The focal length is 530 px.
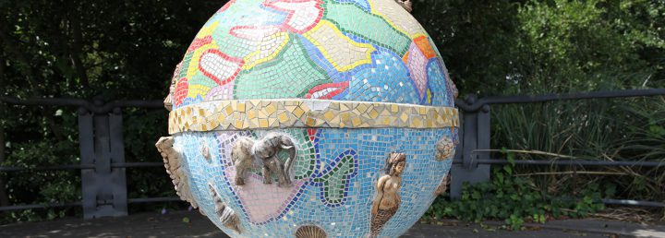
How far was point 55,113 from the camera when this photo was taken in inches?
235

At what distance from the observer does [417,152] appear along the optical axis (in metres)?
2.50

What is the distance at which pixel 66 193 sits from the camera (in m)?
5.52

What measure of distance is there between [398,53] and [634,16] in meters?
10.0

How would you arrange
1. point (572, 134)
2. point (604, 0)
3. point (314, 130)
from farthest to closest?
point (604, 0) > point (572, 134) > point (314, 130)

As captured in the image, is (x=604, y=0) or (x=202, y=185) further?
(x=604, y=0)

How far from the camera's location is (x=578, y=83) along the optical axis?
6230mm

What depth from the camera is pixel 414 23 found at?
109 inches

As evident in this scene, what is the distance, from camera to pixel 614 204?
5352 mm

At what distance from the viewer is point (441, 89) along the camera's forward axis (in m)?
2.67

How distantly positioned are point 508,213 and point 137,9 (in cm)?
475

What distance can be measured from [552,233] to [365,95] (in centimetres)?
327

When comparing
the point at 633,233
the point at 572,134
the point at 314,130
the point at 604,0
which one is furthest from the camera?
the point at 604,0

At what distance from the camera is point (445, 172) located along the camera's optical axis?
9.27 feet

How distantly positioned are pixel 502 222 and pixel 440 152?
3.03 m

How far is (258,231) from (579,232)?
11.2ft

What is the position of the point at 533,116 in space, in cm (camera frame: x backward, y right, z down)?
(-585, 221, -3)

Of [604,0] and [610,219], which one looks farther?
[604,0]

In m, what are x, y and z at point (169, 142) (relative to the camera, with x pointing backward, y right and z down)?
(-2.66, -0.82, 0.12)

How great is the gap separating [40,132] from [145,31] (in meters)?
1.69

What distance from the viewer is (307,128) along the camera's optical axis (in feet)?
7.55

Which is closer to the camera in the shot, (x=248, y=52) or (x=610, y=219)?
(x=248, y=52)

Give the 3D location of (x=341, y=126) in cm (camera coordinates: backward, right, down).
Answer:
(-230, 4, 3)
